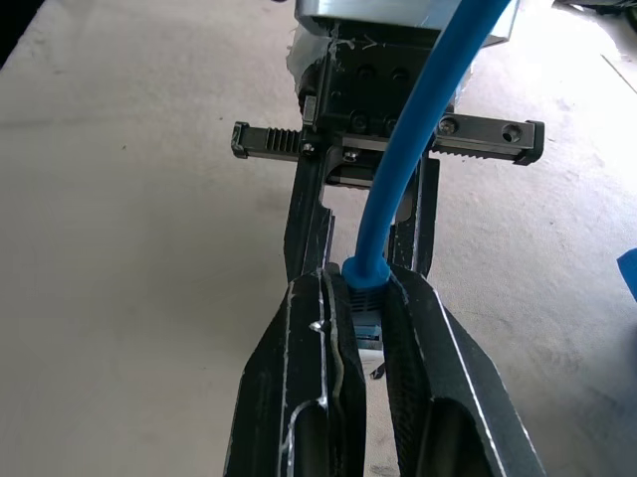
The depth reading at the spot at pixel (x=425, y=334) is 6.6 cm.
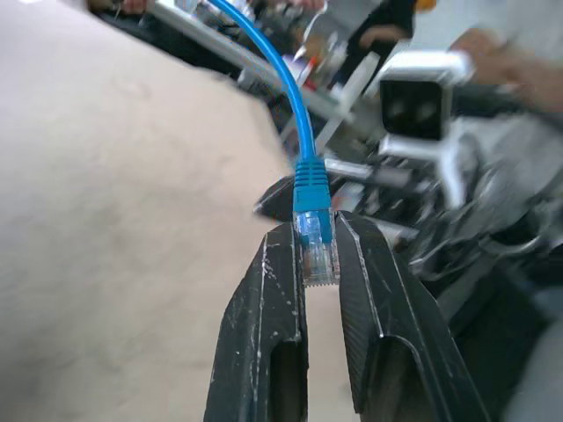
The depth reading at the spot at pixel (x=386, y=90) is 19.1 cm.
